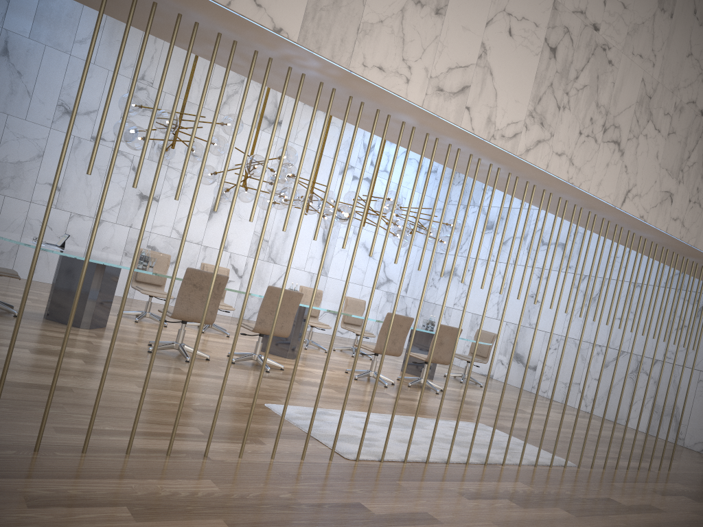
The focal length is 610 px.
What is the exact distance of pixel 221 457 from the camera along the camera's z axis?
380 centimetres

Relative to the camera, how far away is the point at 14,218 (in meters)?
9.79

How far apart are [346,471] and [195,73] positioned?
9.05 meters

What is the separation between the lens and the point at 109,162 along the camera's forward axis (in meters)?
10.5

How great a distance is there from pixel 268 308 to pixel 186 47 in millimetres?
3665

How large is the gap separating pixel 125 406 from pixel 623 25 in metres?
5.07

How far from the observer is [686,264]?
22.6ft

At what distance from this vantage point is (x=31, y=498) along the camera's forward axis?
266 cm

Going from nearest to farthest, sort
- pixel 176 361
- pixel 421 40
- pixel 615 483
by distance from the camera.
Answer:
pixel 421 40, pixel 615 483, pixel 176 361

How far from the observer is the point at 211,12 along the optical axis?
10.9ft

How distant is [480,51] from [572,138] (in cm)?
125

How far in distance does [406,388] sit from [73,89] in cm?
725

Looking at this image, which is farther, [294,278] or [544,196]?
[294,278]

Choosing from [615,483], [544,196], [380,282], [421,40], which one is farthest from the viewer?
[380,282]

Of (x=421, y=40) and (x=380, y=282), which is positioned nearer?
(x=421, y=40)

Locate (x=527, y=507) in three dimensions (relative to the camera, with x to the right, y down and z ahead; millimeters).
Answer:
(1263, 1750, 4367)

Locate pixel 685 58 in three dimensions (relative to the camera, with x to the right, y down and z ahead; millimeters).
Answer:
(3209, -1969, 5850)

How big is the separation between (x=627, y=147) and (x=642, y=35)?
0.98 metres

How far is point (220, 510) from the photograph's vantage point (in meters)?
3.02

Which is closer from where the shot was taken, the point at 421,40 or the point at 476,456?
the point at 421,40

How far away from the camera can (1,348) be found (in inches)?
202

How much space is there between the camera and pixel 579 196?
544 cm

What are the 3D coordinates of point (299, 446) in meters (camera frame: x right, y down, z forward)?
(-0.38, 1.34, 4.46)
